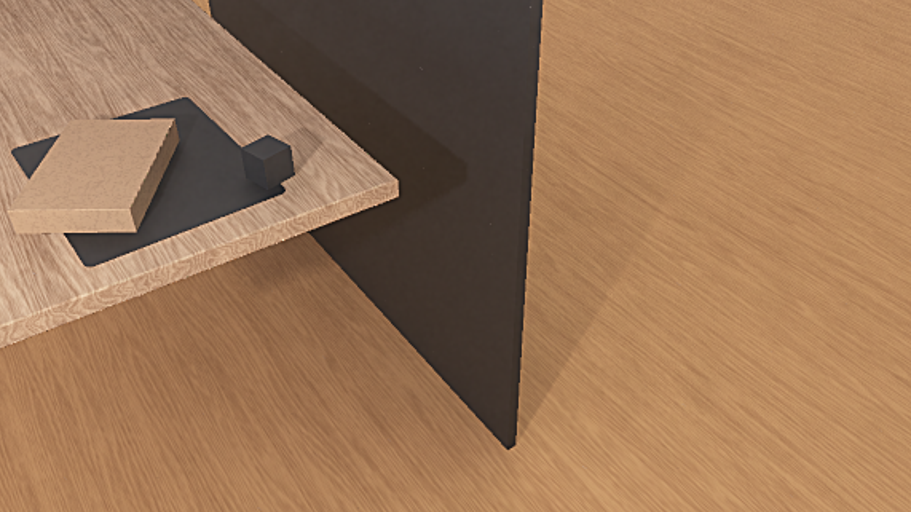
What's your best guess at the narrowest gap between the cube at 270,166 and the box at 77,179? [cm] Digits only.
11
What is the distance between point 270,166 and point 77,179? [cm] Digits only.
23
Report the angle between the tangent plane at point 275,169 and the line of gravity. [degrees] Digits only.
0
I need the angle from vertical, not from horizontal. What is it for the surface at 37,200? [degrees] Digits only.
90
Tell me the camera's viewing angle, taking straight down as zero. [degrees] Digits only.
51
